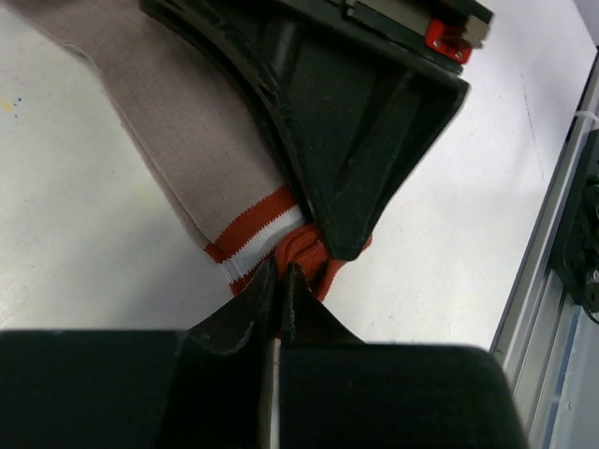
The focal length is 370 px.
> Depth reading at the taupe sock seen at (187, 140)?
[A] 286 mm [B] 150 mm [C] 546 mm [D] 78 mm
[B]
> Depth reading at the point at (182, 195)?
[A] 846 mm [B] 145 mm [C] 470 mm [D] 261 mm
[B]
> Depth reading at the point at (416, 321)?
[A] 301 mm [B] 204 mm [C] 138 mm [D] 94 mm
[B]
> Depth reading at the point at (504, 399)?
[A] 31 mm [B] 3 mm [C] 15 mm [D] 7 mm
[A]
